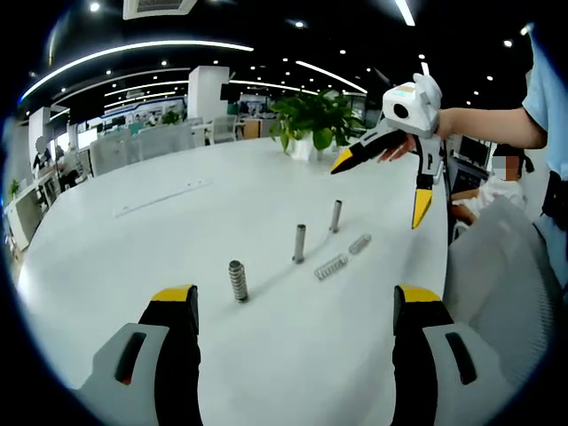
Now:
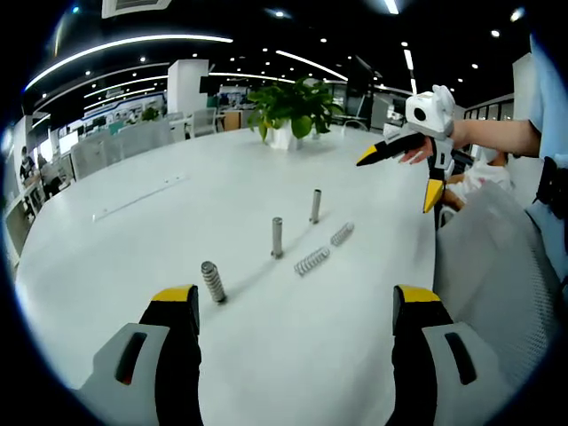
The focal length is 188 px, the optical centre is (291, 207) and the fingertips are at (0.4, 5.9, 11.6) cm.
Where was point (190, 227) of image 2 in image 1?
[213, 229]
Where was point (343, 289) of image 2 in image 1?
[358, 294]
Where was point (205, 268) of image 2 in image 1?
[233, 266]
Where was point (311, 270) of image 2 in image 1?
[330, 276]
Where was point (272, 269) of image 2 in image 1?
[292, 273]
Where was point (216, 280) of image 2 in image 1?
[242, 278]
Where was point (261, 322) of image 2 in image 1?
[279, 321]
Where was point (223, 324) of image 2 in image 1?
[240, 322]
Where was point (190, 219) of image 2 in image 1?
[212, 222]
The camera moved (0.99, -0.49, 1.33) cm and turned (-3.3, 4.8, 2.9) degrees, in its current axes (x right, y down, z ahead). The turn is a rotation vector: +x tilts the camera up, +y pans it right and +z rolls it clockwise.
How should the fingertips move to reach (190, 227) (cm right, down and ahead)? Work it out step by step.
In image 1: (213, 229)
Lens distortion: too large to triangulate
Estimated depth ~ 28.2 cm
Right of the camera ~ -17.0 cm
Down from the camera ~ 3.4 cm
From the fingertips = (right, down, depth) - fingertips = (-17.0, 3.4, 28.2) - (0.4, 5.9, 11.6) = (-17.4, -2.5, 16.6) cm
Between the fingers? no
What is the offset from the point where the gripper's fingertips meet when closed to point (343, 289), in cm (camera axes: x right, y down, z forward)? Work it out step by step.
In image 1: (358, 294)
Lens distortion: too large to triangulate
Estimated depth ~ 20.1 cm
Right of the camera ~ 6.1 cm
Down from the camera ~ 9.8 cm
From the fingertips = (right, down, depth) - fingertips = (6.1, 9.8, 20.1) - (0.4, 5.9, 11.6) = (5.7, 3.9, 8.5) cm
Between the fingers? no
